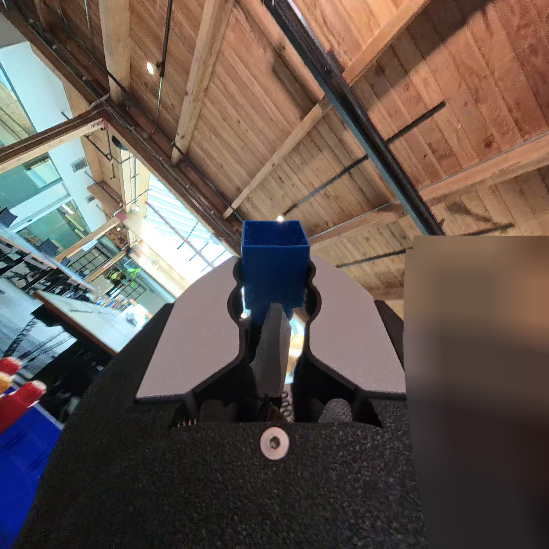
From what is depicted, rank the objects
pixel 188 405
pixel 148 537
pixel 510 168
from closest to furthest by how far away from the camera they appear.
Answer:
1. pixel 148 537
2. pixel 188 405
3. pixel 510 168

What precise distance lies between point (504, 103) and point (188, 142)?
389.5cm

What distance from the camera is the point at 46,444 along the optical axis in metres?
0.355

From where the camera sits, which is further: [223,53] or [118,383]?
[223,53]

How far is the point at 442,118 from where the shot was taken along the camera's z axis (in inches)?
75.58

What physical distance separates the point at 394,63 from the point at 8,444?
2708 millimetres

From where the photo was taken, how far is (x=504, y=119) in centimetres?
171.5

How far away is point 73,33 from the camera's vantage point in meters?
3.432

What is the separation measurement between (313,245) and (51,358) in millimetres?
3598

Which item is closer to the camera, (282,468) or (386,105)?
(282,468)

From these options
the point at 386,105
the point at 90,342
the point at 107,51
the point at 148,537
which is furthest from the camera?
the point at 107,51

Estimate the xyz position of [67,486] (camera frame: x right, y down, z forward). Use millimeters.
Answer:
(-40, 41, 48)

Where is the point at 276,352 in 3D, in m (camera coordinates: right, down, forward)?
(0.002, 0.040, 0.126)

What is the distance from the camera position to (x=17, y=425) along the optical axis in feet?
1.165

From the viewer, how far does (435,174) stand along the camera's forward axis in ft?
7.344

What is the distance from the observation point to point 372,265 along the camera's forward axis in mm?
3508

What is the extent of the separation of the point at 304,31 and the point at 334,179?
1.341 meters

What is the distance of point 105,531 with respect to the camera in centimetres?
4.0

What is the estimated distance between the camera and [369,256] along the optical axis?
3427 mm

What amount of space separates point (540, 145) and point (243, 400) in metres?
2.454

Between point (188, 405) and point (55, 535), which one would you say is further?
point (188, 405)

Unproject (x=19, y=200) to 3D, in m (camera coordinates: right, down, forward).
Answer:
(-5.190, -1.515, 4.983)

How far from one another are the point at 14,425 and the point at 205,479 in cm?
50.9
